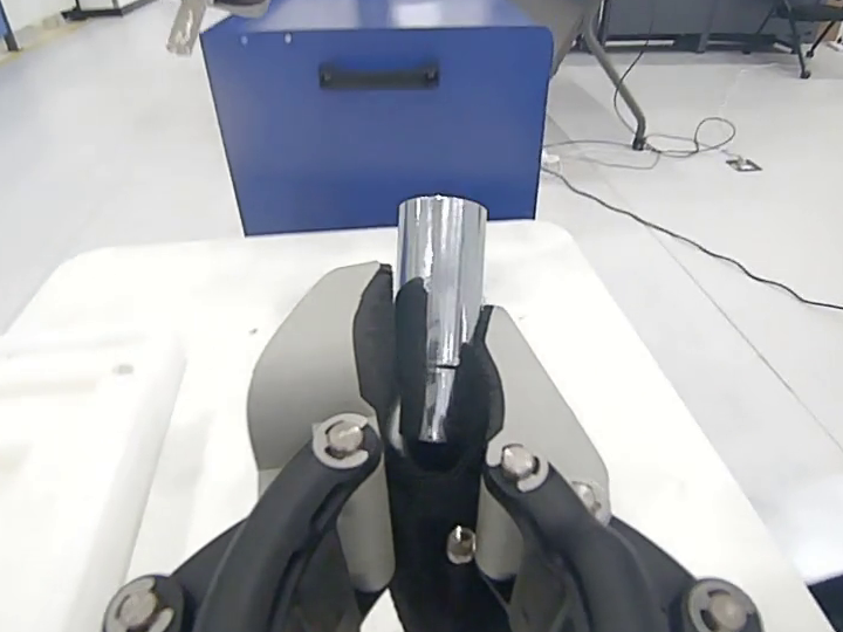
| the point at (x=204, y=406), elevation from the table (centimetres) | 0.0 |
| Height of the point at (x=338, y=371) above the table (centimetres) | 25.3 |
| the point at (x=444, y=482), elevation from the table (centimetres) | 23.2 |
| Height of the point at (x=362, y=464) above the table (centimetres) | 25.1 |
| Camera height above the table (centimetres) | 31.8 |
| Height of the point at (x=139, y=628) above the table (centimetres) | 24.4 |
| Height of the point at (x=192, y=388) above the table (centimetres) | 0.0 |
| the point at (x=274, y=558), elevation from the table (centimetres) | 25.0 |
